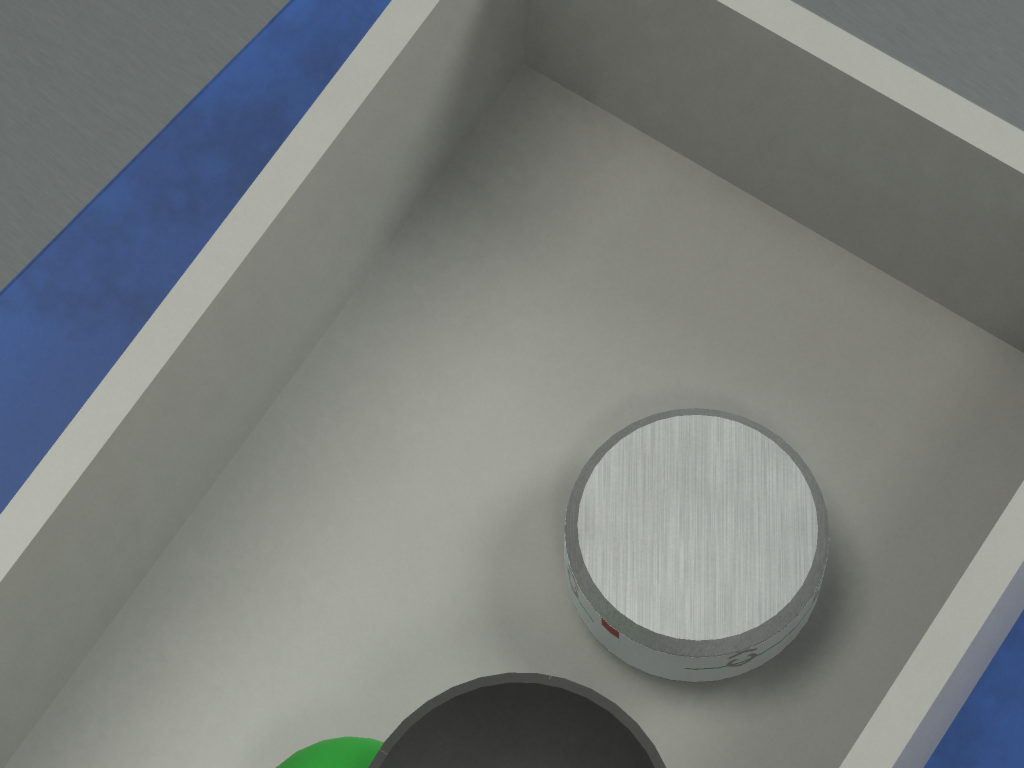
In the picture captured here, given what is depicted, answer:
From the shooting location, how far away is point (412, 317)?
45.86 inches

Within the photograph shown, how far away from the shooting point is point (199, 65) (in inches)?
85.74

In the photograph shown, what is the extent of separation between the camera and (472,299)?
116.7 centimetres

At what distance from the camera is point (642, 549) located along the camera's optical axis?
109.5 cm

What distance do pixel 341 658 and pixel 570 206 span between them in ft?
0.590

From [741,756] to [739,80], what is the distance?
8.62 inches

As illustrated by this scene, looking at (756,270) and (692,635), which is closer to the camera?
(692,635)

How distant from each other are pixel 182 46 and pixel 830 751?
1171mm

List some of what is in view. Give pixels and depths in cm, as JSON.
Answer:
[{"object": "can", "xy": [695, 544], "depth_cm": 109.5}]

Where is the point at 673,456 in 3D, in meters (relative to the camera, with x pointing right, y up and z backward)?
(0.052, -0.023, -1.107)

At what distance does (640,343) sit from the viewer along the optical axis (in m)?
1.160

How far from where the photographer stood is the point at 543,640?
1.120m

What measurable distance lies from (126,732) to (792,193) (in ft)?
0.942

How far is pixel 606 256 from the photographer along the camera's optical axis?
117.3 cm

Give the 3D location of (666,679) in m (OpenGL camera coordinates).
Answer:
(0.050, -0.096, -1.114)

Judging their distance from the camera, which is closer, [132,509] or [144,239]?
[132,509]

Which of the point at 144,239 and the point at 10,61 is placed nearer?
the point at 144,239

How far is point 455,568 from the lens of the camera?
44.48 inches
